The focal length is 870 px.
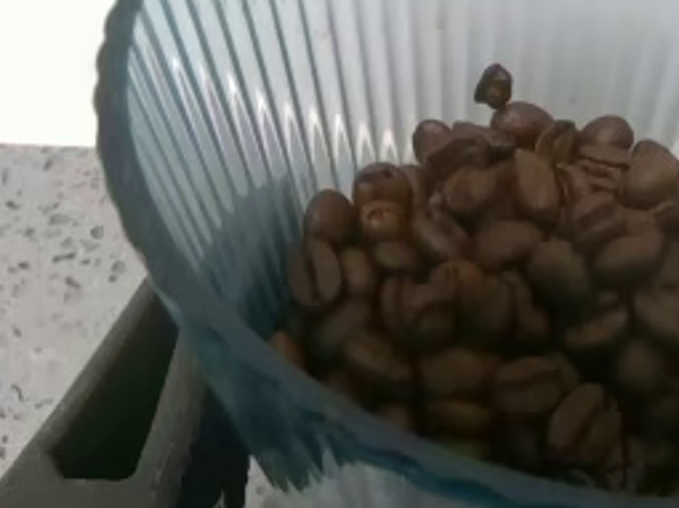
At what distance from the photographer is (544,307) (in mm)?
107

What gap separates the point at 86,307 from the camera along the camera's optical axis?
0.623 ft

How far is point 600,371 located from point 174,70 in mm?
61

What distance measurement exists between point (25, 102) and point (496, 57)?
12.6cm

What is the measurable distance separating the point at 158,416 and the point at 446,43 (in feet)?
0.233

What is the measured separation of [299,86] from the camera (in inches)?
4.62

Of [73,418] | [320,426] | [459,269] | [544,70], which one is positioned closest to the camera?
[320,426]

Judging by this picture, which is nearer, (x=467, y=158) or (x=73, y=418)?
(x=73, y=418)

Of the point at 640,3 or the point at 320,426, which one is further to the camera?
the point at 640,3

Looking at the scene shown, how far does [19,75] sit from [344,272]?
128mm

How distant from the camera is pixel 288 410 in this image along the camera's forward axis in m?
0.066

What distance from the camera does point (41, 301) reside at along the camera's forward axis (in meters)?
0.192

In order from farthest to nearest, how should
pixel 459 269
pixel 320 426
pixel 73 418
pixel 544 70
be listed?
pixel 544 70 > pixel 459 269 > pixel 73 418 > pixel 320 426

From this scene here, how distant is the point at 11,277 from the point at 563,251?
0.429ft

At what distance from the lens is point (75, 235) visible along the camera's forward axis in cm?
20.2

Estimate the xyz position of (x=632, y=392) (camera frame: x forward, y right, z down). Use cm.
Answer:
(10.2, 3.6, 1.7)

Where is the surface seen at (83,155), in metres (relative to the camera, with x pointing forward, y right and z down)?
(0.216, -0.058, -0.023)

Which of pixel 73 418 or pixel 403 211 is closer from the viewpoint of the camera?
pixel 73 418

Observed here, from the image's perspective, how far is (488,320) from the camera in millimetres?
104

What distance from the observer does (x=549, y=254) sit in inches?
4.21

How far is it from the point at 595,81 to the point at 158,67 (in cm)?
7.2

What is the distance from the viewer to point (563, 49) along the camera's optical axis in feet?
0.433

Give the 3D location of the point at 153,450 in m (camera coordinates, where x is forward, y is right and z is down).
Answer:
(0.084, -0.017, 0.018)
